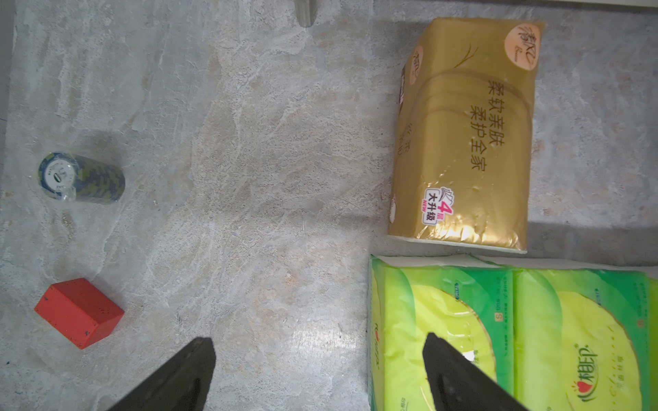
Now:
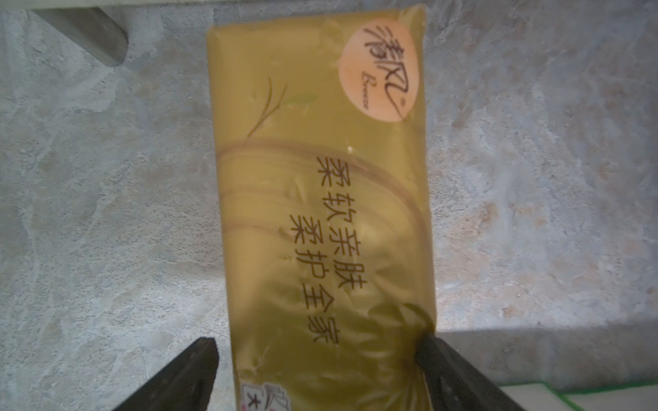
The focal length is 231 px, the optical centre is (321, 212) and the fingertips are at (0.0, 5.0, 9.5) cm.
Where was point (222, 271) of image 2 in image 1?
[360, 164]
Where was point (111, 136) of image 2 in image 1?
[299, 70]
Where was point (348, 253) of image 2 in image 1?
[497, 127]
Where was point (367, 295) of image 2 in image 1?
[503, 149]
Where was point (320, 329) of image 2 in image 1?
[477, 162]
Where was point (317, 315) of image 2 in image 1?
[476, 155]
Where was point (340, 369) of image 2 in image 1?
[482, 184]
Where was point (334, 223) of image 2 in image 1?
[492, 112]
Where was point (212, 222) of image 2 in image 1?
[358, 132]
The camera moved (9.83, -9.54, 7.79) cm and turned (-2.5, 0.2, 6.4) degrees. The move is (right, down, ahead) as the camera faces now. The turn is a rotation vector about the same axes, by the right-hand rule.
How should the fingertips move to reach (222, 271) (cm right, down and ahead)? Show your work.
Match in image 1: (360, 164)
Lens distortion: small
With the camera's turn undone = (360, 164) rotated by (2.5, -0.2, -6.4) degrees = (353, 149)
Parallax in x = 353 − 222 = 131 px
Pixels from centre = 353 − 321 = 32 px
Depth = (focal length × move right − pixels from centre × move ahead) ÷ parallax = (231 × 9.83 − 32 × 7.79) ÷ 131 = (2270.73 − 249.28) ÷ 131 = 2021.45 ÷ 131 = 15.4 cm
Right of the camera ≈ -6.6 cm
Down from the camera ≈ 3.7 cm
Offset = (right, down, depth) − fingertips = (-6.6, 3.7, 15.4) − (0.0, 5.0, 9.5) = (-6.6, -1.3, 5.9) cm
Between the fingers? no
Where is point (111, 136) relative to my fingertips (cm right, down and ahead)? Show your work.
Match in image 1: (299, 70)
Lens distortion: small
With the camera's turn undone = (299, 70) rotated by (2.5, -0.2, -6.4) degrees = (281, 59)
Parallax in x = 281 − 111 = 170 px
Pixels from centre = 281 − 321 = -40 px
Depth = (focal length × move right − pixels from centre × move ahead) ÷ parallax = (231 × 9.83 − (-40) × 7.79) ÷ 170 = (2270.73 − (-311.6)) ÷ 170 = 2582.33 ÷ 170 = 15.2 cm
Right of the camera ≈ -13.8 cm
Down from the camera ≈ -4.8 cm
Offset = (right, down, depth) − fingertips = (-13.8, -4.8, 15.2) − (0.0, 5.0, 9.5) = (-13.8, -9.8, 5.7) cm
Between the fingers? no
